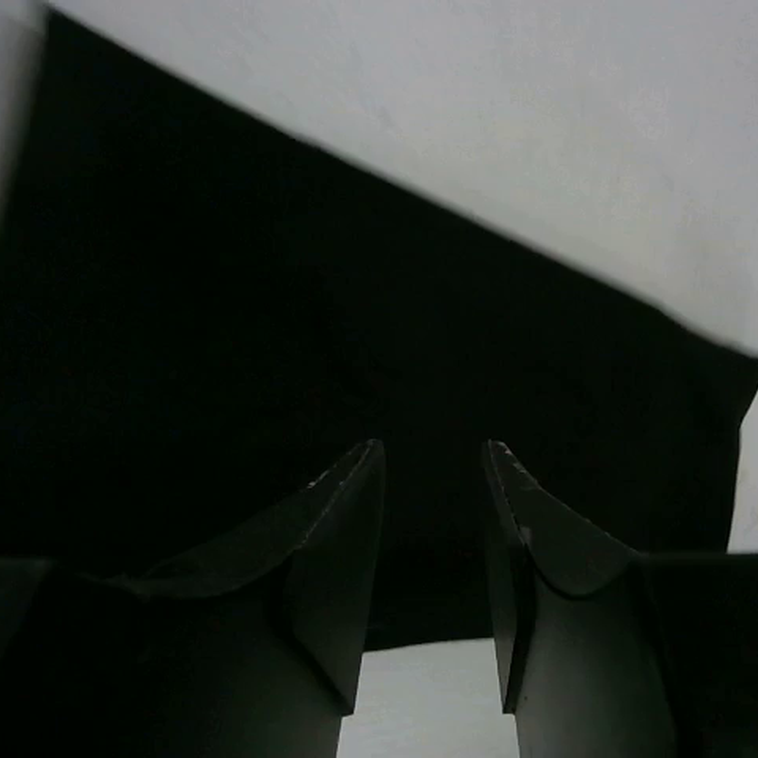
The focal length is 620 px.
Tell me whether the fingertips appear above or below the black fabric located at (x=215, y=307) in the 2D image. below
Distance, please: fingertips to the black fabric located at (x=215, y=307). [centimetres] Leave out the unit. 9.4
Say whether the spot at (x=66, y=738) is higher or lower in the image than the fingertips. lower
